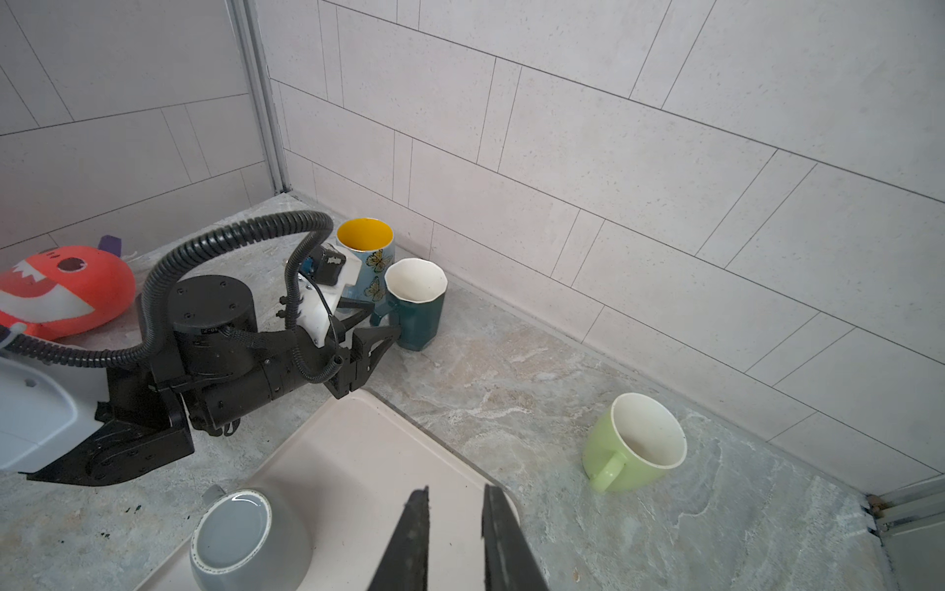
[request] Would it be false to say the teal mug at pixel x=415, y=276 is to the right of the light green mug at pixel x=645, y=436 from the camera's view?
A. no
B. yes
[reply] B.
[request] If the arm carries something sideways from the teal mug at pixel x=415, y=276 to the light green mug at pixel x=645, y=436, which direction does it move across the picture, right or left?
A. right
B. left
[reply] A.
